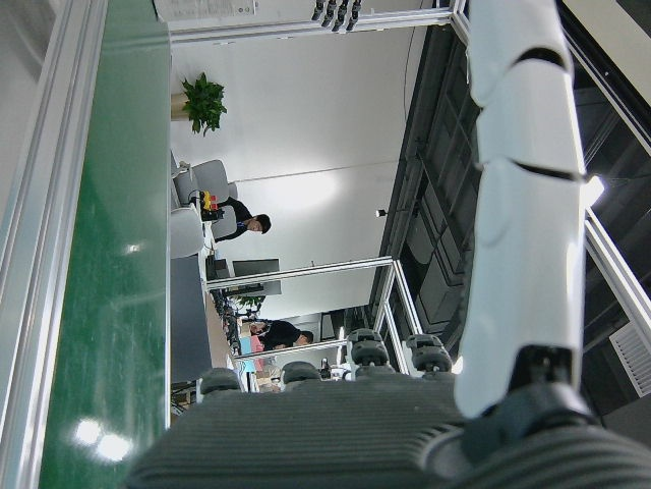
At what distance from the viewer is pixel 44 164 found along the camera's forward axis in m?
0.33

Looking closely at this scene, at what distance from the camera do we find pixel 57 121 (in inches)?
14.06

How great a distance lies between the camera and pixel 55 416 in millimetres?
274

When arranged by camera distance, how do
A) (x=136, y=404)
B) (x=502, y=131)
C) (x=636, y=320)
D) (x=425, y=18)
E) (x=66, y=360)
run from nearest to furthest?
1. (x=502, y=131)
2. (x=66, y=360)
3. (x=136, y=404)
4. (x=636, y=320)
5. (x=425, y=18)

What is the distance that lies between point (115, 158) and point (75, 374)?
236 millimetres

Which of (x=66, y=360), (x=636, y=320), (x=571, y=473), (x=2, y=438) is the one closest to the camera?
(x=571, y=473)

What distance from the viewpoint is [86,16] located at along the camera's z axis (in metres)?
0.44

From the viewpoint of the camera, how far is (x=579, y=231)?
3.16 inches

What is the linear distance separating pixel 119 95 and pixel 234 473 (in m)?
0.52

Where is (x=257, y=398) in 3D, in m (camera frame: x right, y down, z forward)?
(-0.014, 0.031, 0.099)

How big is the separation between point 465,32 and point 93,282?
1178mm

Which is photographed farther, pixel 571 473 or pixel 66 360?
pixel 66 360

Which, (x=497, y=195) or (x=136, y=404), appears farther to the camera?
(x=136, y=404)

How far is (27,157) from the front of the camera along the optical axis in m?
0.33

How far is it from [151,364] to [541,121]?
0.47 m

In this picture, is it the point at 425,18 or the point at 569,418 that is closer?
the point at 569,418

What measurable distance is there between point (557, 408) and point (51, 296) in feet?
0.99

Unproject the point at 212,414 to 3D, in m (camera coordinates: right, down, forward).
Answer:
(-0.023, 0.033, 0.093)

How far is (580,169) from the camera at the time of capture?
0.270ft

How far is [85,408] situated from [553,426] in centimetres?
32.2

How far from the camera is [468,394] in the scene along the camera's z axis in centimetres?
8.4

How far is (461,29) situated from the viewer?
1.23 meters

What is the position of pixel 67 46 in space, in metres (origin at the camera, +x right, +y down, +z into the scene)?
(-0.224, -0.174, 0.405)
